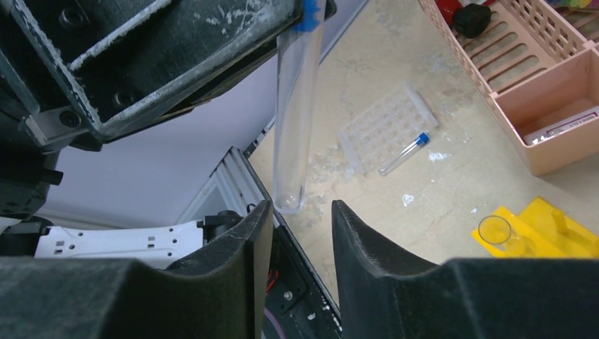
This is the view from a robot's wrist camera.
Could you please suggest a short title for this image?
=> Robot gripper among clear tubes
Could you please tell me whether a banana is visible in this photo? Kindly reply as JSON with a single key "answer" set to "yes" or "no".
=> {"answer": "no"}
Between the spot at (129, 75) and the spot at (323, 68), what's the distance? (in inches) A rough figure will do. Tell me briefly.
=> ~22 inches
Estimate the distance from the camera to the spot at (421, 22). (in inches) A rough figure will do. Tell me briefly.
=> Maybe 19 inches.
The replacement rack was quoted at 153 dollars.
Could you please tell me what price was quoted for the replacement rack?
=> 153 dollars
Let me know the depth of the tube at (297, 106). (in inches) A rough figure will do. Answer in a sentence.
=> The tube at (297, 106) sits about 4 inches away.
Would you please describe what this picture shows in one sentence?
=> Two dark gripper fingers reach over a pale work surface with clear tubes, a translucent rack, a yellow holder and pinkish slotted bins, beside dark and white machine parts.
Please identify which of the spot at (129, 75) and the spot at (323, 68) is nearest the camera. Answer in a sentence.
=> The spot at (129, 75) is closest.
